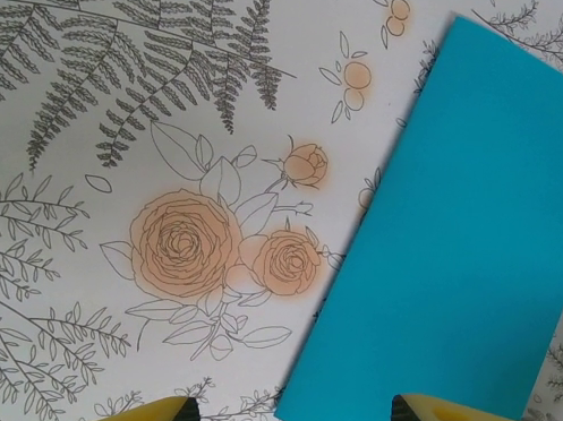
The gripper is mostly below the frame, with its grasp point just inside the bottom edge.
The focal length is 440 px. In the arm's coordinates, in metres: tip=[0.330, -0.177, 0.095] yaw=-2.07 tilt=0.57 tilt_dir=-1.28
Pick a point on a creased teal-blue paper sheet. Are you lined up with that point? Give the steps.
Creased teal-blue paper sheet: at (448, 297)
Where the gripper would land: (206, 334)
Error right in the image ≈ 0.098 m
Error up in the image ≈ 0.009 m
Image right, in the arm's axes = (cos(yaw), sin(yaw)) = (cos(-2.07), sin(-2.07)) = (-0.479, -0.878)
Image up, in the arm's axes = (-sin(yaw), cos(yaw)) = (0.878, -0.479)
Move = error right × image right + error up × image up = 0.098 × (-0.479, -0.878) + 0.009 × (0.878, -0.479) = (-0.039, -0.090) m
Target = tip + move = (0.330, -0.177) + (-0.039, -0.090) = (0.291, -0.267) m
Distance to move = √((-0.039)² + (-0.090)²) = 0.098 m
Lined up (within 0.02 m)? 0.098 ≥ 0.02, so no
